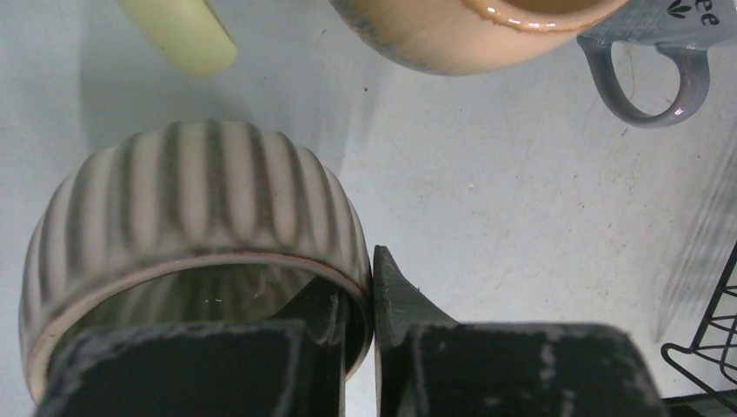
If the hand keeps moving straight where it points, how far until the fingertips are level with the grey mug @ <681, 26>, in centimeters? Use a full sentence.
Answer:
Along the gripper's pointing direction, the grey mug @ <681, 26> lies ahead of the fingertips by 5.1 cm.
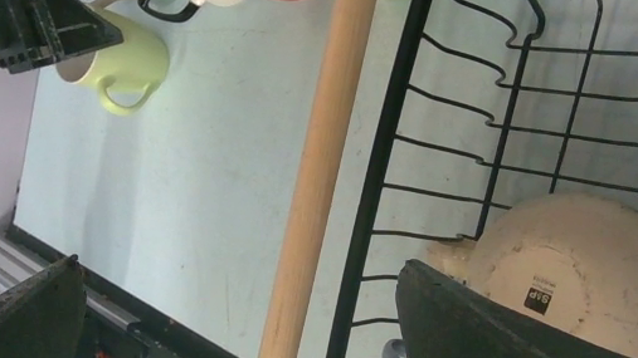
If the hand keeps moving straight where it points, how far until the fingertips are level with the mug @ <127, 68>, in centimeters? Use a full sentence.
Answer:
Along the gripper's pointing direction, the mug @ <127, 68> lies ahead of the fingertips by 37.7 cm.
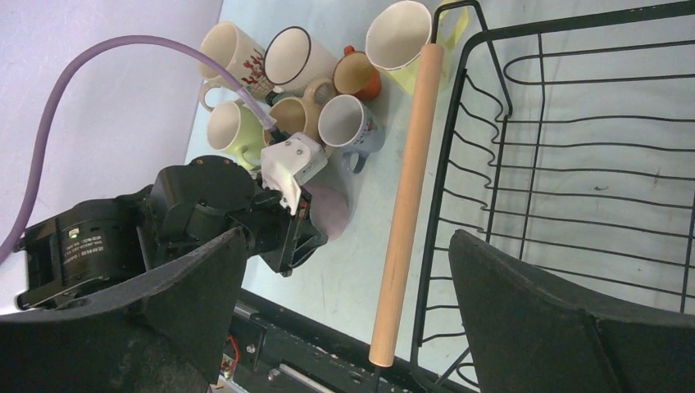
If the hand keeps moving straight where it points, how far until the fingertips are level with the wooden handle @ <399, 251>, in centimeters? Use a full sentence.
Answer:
Along the gripper's pointing direction, the wooden handle @ <399, 251> lies ahead of the fingertips by 5.2 cm.
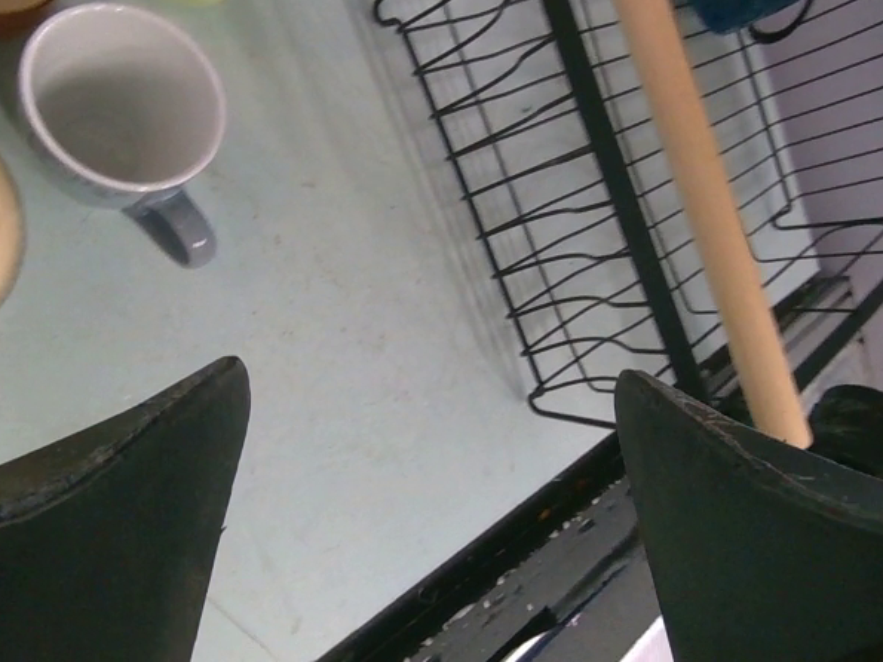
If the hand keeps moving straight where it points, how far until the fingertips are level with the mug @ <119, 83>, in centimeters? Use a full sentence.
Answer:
Along the gripper's pointing direction, the mug @ <119, 83> lies ahead of the fingertips by 16.3 cm.
